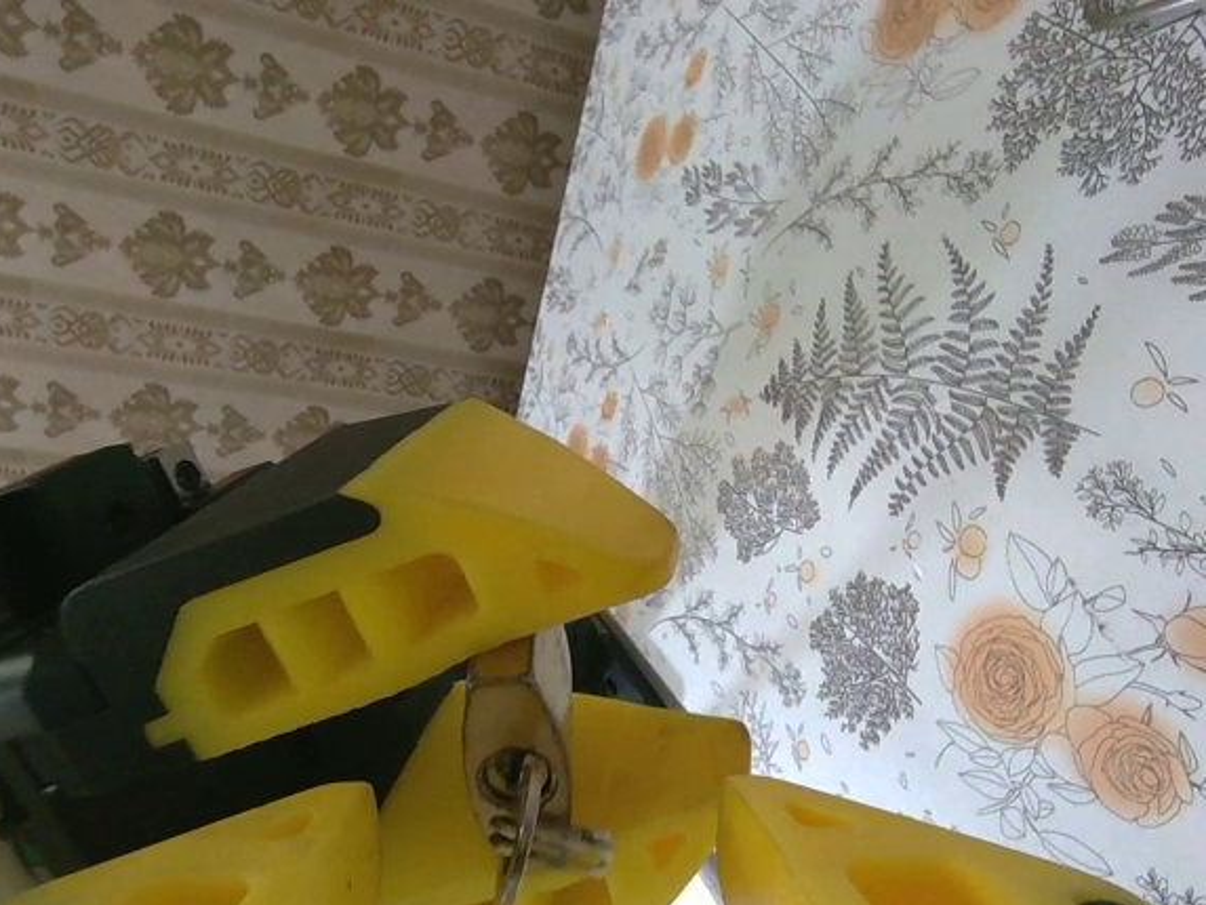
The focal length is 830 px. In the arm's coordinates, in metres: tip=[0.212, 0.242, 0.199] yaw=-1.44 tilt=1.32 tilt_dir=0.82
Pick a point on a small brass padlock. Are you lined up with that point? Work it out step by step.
Small brass padlock: at (516, 716)
Where the gripper would land if lowered straight down: (549, 817)
Gap right in the picture ≈ 0.001 m
Gap up in the picture ≈ 0.011 m
Picture right, in the arm's axes = (cos(yaw), sin(yaw)) = (cos(-1.44), sin(-1.44)) = (0.130, -0.991)
Picture up, in the arm's axes = (-sin(yaw), cos(yaw)) = (0.991, 0.130)
Move = gap right · picture right + gap up · picture up = 0.001 · (0.130, -0.991) + 0.011 · (0.991, 0.130) = (0.011, 0.000) m
Target = tip + move = (0.212, 0.242) + (0.011, 0.000) = (0.223, 0.242) m
Length of the move = √(0.011² + 0.000²) = 0.011 m
Lined up (within 0.02 m)? 0.011 < 0.02, so yes
